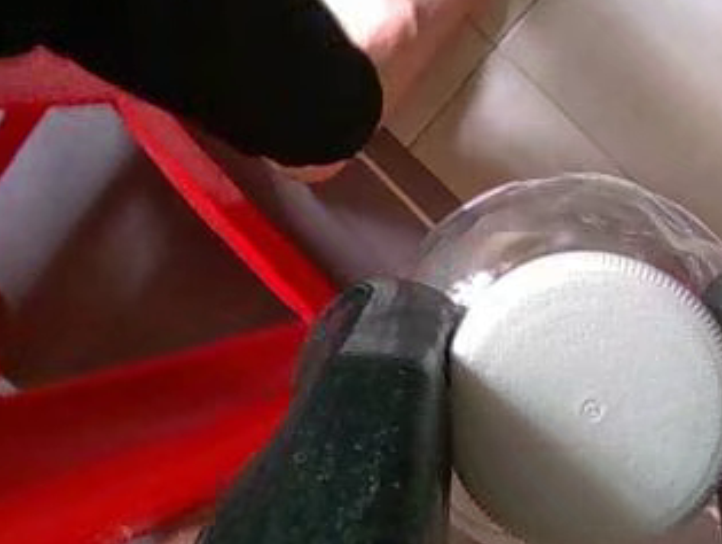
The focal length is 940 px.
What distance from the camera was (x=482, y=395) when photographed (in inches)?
3.36

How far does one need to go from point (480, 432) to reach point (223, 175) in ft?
2.18

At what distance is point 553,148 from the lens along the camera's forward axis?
2.158 ft

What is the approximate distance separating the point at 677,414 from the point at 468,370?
0.063ft

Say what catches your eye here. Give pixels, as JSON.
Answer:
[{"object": "bottle", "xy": [555, 235]}]

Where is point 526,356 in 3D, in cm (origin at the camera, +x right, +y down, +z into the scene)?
(1.5, 0.8, 8.4)

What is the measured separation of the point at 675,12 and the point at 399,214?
0.25m

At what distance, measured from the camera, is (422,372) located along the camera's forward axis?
0.254 feet

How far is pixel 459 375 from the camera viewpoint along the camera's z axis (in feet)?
0.28

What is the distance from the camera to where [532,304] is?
0.08 metres

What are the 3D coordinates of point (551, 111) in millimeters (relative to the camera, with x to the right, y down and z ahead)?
(135, -114, 656)

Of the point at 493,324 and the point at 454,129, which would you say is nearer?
the point at 493,324

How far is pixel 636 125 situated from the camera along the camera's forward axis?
2.068 ft

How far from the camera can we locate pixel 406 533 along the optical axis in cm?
6.1

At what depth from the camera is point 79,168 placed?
0.83 meters

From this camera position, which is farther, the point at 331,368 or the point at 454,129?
the point at 454,129

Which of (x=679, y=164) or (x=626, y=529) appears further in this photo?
(x=679, y=164)
